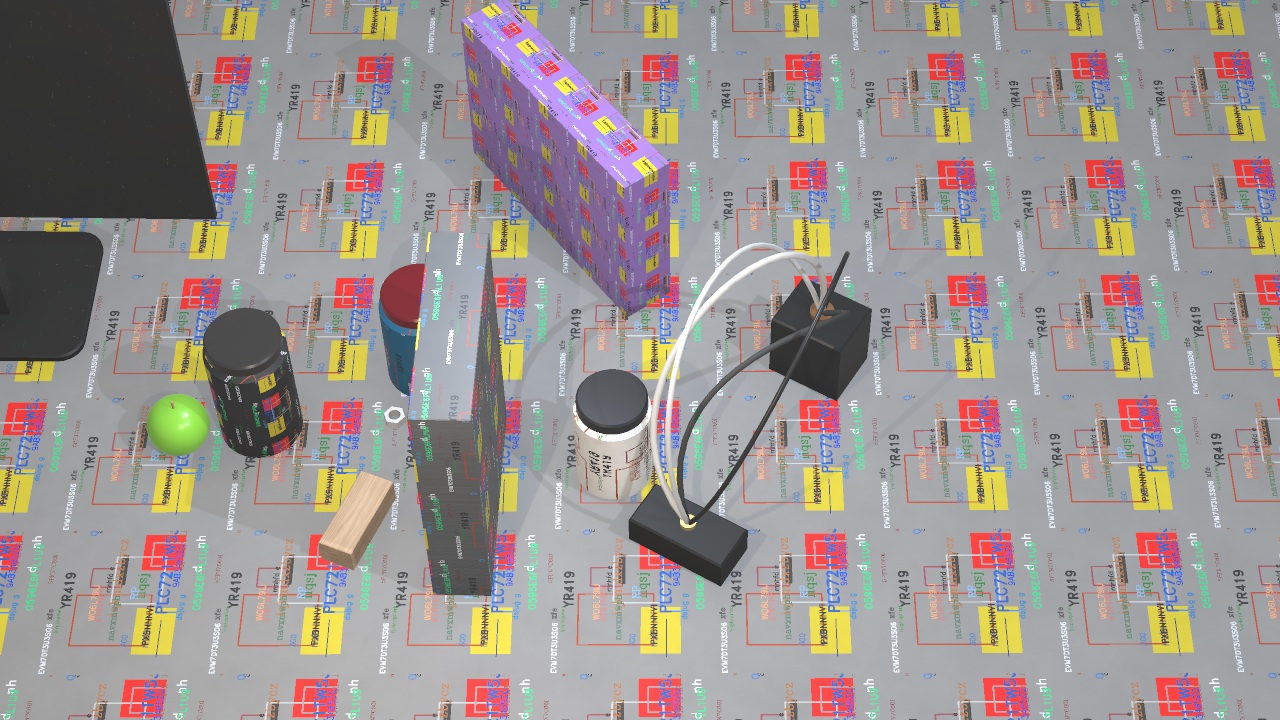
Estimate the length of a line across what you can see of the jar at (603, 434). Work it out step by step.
Actual size ≈ 7.2 cm
Edges: (574, 434), (649, 434)
Size in pixels = 649 − 574 = 75 px
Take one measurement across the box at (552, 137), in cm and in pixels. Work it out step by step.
Actual size ≈ 31.9 cm
Edges: (463, 41), (669, 263)
Size in pixels = √((669 − 463)² + (263 − 41)²) = 303 px
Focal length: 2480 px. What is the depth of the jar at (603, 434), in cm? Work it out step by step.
Distance = focal length × actual size ÷ size in pixels = 2480 × 7.2 ÷ 75 = 238.1 cm
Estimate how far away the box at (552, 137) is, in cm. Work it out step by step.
Distance = focal length × actual size ÷ size in pixels = 2480 × 31.9 ÷ 303 = 261.1 cm
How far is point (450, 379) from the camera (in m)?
2.187
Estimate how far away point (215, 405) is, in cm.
245.4
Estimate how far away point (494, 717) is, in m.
2.314
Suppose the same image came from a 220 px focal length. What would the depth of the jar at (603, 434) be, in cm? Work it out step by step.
Distance = focal length × actual size ÷ size in pixels = 220 × 7.2 ÷ 75 = 21.1 cm
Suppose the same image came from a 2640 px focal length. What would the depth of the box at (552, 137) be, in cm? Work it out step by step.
Distance = focal length × actual size ÷ size in pixels = 2640 × 31.9 ÷ 303 = 277.9 cm
